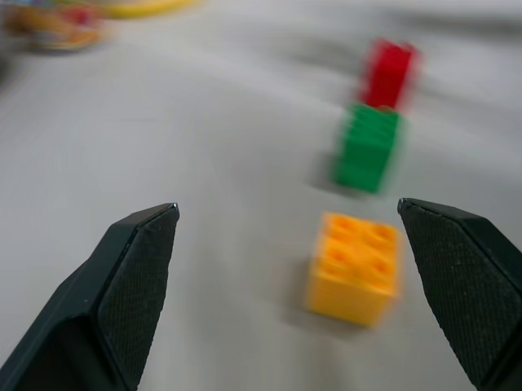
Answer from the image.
Query: Could you tell me the width of the yellow-orange cube @ (356,266)? I need it in meters. Digits only.
Result: 0.032
